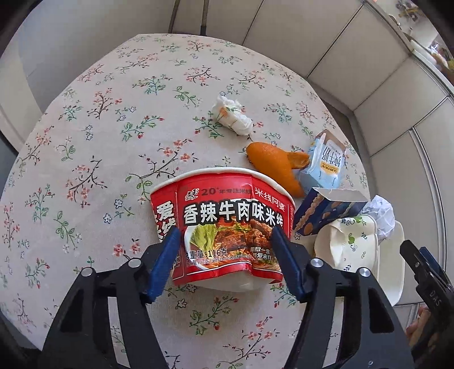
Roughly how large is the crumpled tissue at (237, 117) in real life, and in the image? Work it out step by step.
True span ≈ 5.3 cm
Opposite edges: (215, 104), (253, 127)
Span in the image = √((253 - 215)² + (127 - 104)²) = 44 px
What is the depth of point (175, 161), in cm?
17.8
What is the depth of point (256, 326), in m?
0.134
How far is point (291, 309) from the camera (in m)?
0.150
